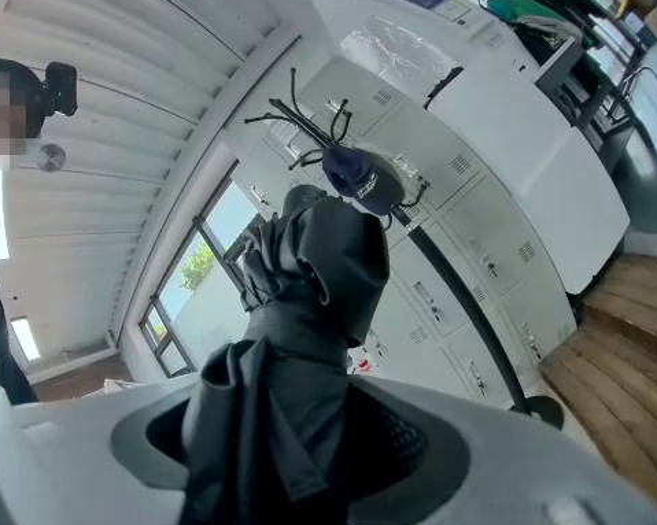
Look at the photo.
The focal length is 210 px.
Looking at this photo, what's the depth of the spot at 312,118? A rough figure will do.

Its depth is about 91 cm.

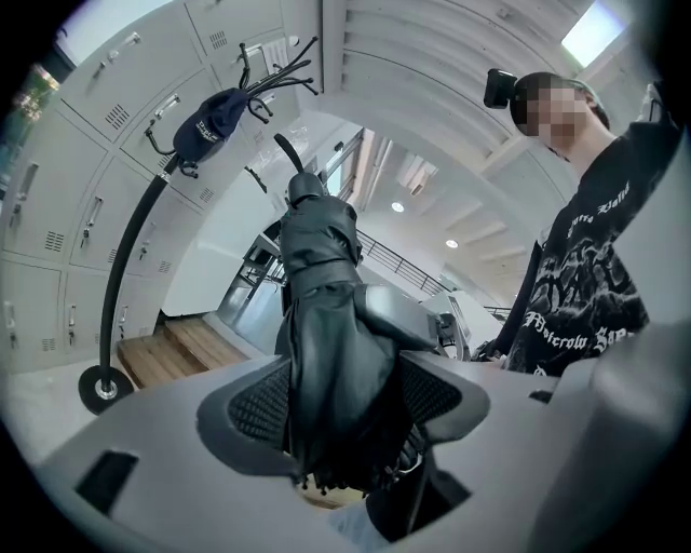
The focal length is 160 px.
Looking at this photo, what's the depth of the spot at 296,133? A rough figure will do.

Its depth is about 100 cm.

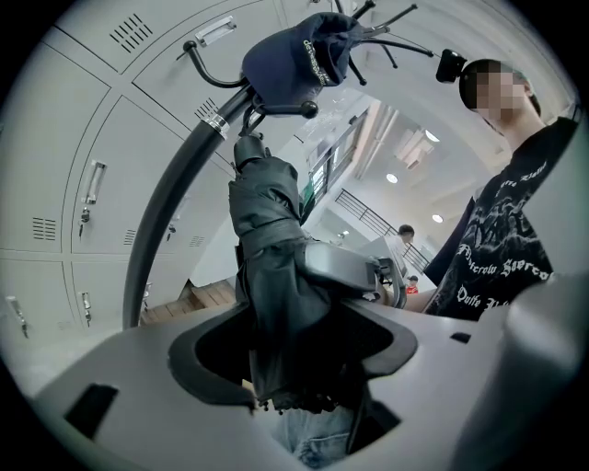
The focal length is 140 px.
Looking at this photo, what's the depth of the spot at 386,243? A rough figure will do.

Its depth is about 15 cm.

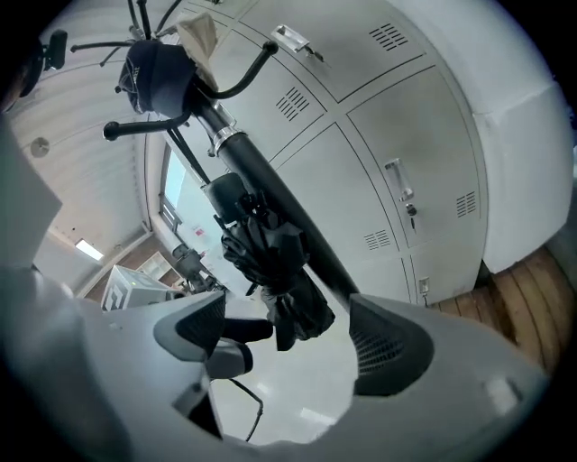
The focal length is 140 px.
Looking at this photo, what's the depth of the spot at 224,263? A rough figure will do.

Its depth is about 152 cm.

